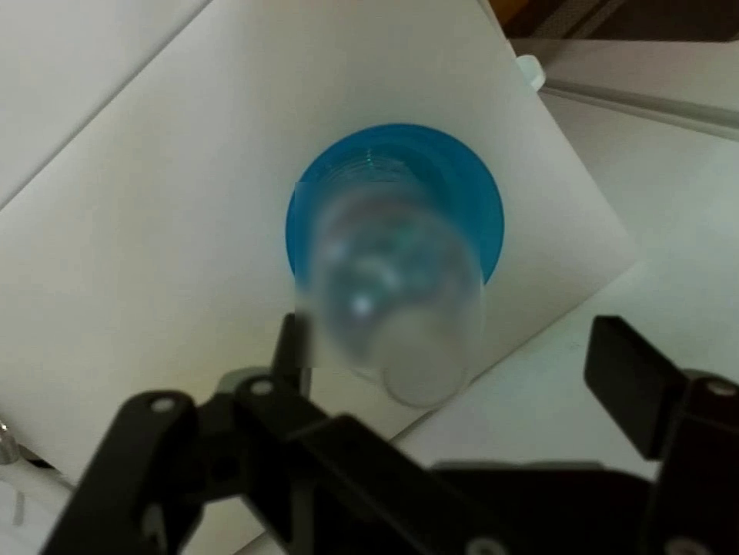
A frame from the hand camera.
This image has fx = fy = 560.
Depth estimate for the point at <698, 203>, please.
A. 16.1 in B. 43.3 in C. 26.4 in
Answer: A
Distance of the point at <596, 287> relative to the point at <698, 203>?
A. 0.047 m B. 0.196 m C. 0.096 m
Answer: C
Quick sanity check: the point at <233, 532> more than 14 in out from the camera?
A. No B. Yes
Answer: B
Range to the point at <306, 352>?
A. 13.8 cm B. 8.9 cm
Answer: A
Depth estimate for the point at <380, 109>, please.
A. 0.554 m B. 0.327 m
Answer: B
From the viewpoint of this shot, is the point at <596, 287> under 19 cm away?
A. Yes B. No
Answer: B
